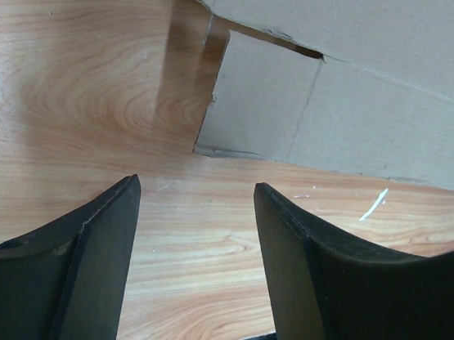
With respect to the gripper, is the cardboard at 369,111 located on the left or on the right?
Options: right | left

right

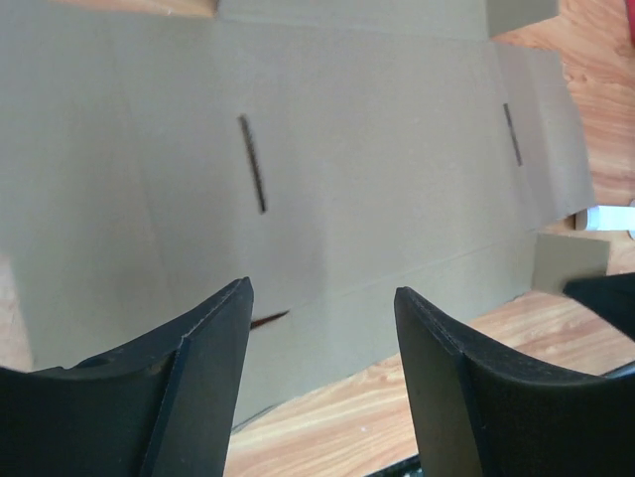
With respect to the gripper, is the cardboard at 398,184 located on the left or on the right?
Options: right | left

right

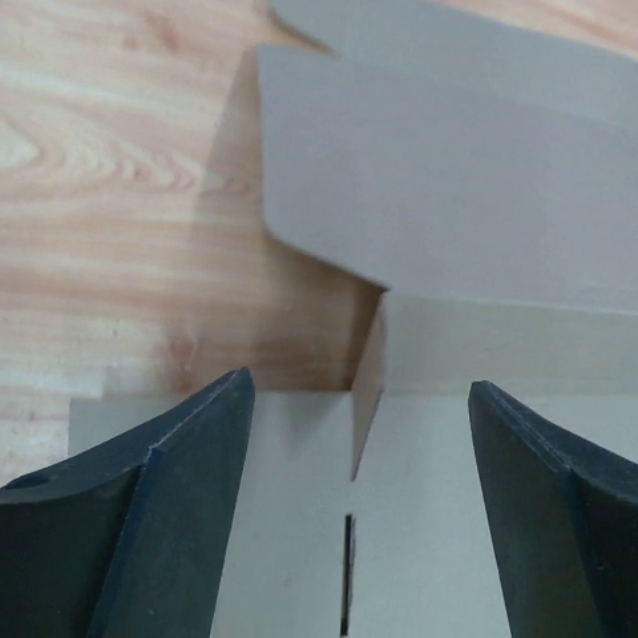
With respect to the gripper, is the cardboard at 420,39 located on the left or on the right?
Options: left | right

right

